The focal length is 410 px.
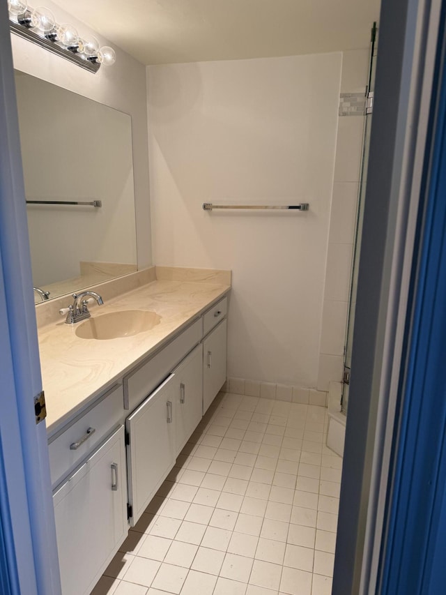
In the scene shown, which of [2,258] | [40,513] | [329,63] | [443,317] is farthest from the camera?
[329,63]

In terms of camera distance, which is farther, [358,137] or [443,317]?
[358,137]

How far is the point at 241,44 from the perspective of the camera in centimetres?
224

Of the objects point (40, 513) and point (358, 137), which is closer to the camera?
point (40, 513)

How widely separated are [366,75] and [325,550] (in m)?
2.41

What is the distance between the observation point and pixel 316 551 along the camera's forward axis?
169cm

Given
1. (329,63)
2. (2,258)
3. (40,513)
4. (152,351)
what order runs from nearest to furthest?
(2,258) → (40,513) → (152,351) → (329,63)

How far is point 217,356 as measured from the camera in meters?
2.67

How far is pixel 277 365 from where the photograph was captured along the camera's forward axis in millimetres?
2896

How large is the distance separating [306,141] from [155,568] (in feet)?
7.64

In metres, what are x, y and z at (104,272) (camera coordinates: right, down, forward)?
(-0.68, -0.14, 2.37)

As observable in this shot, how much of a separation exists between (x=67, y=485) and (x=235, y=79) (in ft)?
7.78

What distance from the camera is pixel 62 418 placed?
3.57ft

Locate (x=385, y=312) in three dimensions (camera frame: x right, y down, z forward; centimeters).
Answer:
(23, 2, 57)

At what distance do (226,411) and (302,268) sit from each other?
1.08 meters

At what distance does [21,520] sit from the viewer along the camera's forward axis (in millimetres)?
818

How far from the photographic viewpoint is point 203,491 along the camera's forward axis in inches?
79.7

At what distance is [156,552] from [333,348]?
1617 mm

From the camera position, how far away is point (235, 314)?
2.88 meters

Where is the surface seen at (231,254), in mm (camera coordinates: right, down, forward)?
(59, -291, 2773)

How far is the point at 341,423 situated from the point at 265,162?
1.64 metres

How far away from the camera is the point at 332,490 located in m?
2.05

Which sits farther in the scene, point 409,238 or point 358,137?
point 358,137
